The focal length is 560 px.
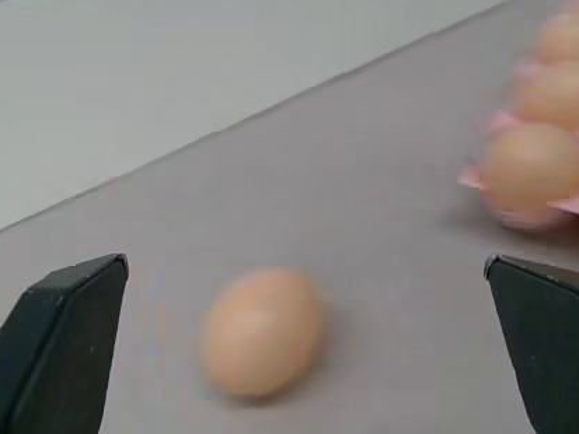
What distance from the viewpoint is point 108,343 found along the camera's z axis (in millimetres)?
90

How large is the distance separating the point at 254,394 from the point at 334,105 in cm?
19.5

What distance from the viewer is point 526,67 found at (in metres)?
0.268

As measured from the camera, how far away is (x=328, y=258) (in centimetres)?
22.9

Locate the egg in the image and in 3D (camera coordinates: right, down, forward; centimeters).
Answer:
(262, 332), at (-0.9, 3.7, 17.7)

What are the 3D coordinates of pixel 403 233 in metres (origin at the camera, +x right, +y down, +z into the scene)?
(0.048, 0.007, 0.237)

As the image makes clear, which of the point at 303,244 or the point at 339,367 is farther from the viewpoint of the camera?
the point at 303,244

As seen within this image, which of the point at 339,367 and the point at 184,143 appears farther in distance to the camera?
the point at 184,143

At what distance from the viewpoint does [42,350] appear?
65 mm

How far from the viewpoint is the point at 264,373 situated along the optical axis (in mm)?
180

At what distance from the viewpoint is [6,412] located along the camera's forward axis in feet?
0.188

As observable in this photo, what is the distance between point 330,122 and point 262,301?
0.524 ft

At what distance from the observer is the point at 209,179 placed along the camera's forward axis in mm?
283

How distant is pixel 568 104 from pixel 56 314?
0.747ft

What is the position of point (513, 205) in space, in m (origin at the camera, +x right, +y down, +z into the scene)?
(0.085, -0.004, 0.216)

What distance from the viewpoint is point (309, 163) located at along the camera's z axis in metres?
0.285

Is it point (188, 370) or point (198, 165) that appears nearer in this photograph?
point (188, 370)

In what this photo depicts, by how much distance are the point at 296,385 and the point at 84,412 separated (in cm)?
11.7
